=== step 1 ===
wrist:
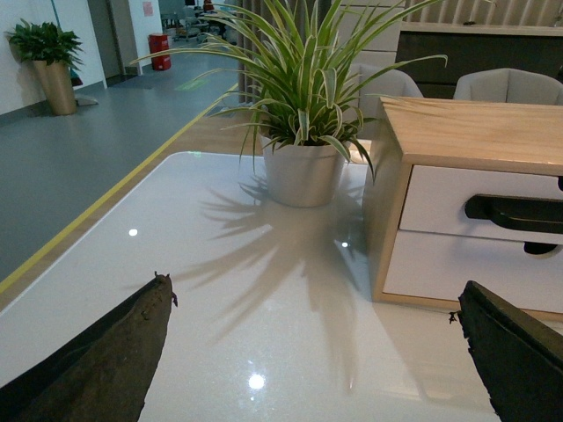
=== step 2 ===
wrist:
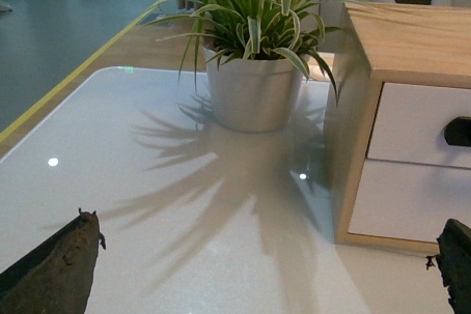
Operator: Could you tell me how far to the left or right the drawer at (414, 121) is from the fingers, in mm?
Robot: right 161
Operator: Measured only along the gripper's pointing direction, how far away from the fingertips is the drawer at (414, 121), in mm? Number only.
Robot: 256
